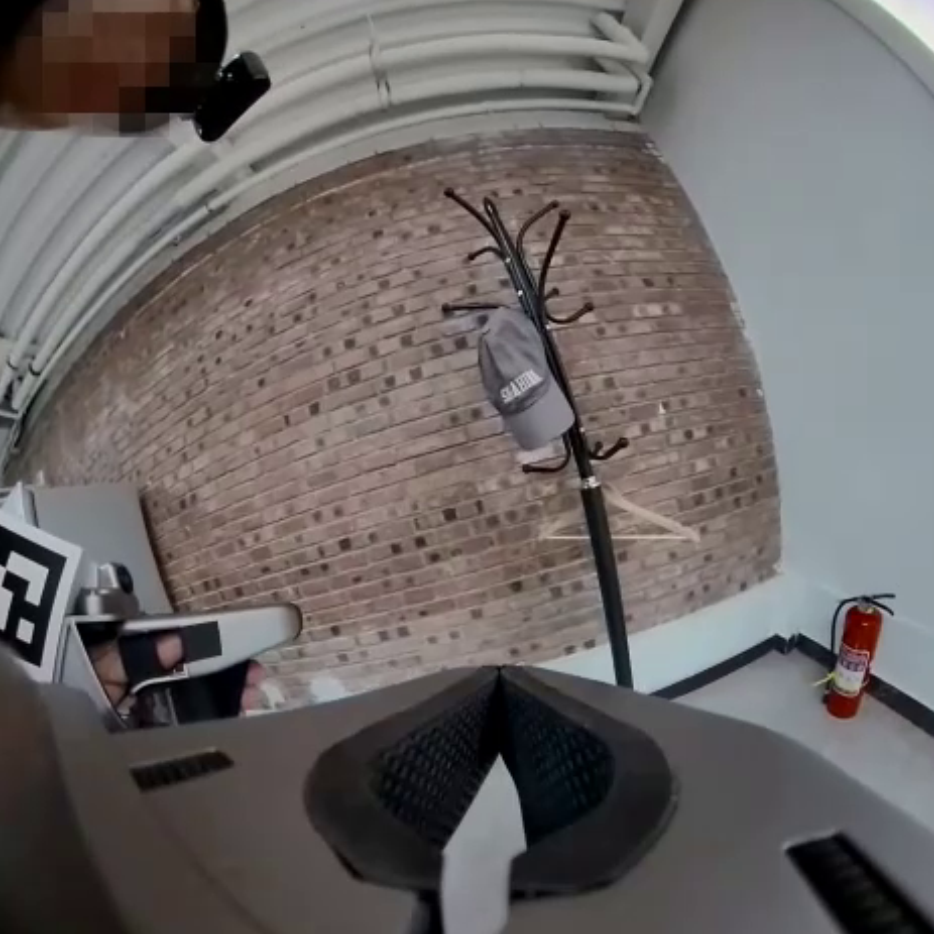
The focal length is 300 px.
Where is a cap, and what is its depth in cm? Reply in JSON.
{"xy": [537, 414], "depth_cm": 54.5}
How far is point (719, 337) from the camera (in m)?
0.969
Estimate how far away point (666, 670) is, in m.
1.063
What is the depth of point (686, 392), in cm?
98.8
